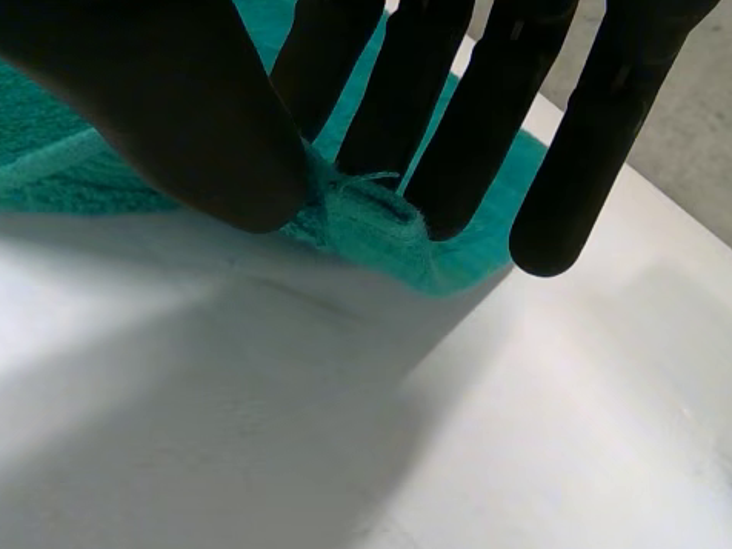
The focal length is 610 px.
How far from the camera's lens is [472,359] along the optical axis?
0.763ft

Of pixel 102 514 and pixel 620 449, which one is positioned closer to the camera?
pixel 102 514

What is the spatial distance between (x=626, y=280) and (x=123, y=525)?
323mm

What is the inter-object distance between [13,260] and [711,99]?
0.60 meters

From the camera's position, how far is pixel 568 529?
0.20 meters

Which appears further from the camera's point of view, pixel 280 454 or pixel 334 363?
pixel 334 363

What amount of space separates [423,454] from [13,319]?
12.0cm

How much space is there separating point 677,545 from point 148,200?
0.718ft

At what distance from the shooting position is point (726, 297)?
1.486 ft

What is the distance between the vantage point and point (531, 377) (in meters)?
0.24

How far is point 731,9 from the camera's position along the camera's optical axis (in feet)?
1.74

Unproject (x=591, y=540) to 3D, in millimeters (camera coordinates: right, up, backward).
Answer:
(72, -85, -197)

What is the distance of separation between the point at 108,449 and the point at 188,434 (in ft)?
0.06

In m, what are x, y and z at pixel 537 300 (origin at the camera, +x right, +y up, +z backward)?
(0.082, -0.012, -0.292)

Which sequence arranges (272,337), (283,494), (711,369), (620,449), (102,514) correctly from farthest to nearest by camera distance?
(711,369), (620,449), (272,337), (283,494), (102,514)

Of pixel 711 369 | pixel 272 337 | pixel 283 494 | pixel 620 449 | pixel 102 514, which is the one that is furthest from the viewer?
pixel 711 369

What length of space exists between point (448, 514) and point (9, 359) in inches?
4.80

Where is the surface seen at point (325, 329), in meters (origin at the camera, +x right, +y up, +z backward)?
(-0.014, -0.018, -0.203)

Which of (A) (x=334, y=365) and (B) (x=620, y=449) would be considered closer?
(A) (x=334, y=365)

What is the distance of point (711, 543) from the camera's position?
22.8 cm

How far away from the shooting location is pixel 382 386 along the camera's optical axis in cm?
19.7

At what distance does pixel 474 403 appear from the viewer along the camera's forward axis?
0.21 metres

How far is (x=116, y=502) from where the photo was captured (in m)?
0.13
